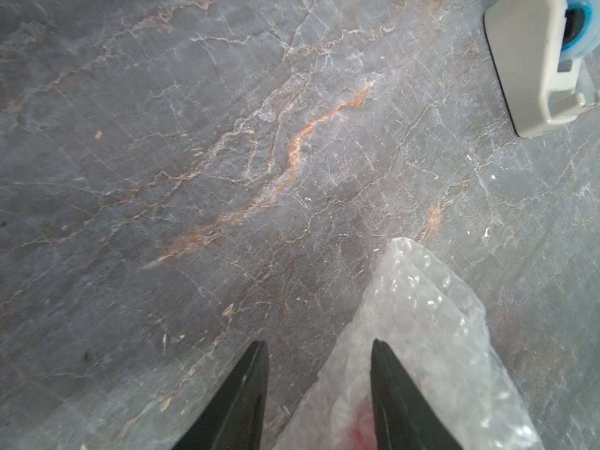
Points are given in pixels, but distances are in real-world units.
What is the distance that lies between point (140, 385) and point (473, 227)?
0.232 m

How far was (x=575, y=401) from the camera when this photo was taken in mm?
206

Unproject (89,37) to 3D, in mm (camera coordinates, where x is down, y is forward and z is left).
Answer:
(-83, 123, 99)

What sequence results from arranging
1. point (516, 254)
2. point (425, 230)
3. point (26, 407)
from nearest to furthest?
point (26, 407) < point (425, 230) < point (516, 254)

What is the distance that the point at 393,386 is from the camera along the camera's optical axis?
0.071 m

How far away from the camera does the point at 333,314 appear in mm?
151

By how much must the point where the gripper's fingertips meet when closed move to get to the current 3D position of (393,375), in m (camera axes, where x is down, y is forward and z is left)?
(-0.006, -0.021, -0.022)

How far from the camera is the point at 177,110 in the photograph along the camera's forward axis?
13.3cm

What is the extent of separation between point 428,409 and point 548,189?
27.3 centimetres

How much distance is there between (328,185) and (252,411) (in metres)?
0.114

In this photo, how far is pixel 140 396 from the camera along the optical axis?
0.398ft

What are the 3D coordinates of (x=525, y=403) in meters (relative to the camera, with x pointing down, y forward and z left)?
(0.131, 0.189, -0.178)

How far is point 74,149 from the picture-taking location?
0.121m

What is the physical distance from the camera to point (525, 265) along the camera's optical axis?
205 millimetres

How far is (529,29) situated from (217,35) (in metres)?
0.250

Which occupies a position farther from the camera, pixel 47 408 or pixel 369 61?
pixel 369 61

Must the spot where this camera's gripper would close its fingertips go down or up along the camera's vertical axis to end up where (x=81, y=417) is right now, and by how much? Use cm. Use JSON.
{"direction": "down", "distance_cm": 2.8}

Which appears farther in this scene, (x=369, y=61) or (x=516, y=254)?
(x=516, y=254)

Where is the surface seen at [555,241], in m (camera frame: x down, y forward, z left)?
(0.015, 0.221, -0.239)

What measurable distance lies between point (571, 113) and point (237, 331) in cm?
30.7

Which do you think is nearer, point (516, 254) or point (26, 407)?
point (26, 407)

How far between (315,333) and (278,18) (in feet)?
0.591

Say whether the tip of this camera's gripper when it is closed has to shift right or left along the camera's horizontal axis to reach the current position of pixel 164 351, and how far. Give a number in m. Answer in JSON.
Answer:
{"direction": "left", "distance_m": 0.070}

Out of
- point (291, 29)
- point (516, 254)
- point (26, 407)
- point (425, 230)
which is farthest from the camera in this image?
point (516, 254)

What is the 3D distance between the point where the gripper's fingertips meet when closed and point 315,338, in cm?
5.2

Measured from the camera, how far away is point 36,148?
11.6 centimetres

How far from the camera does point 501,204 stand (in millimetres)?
203
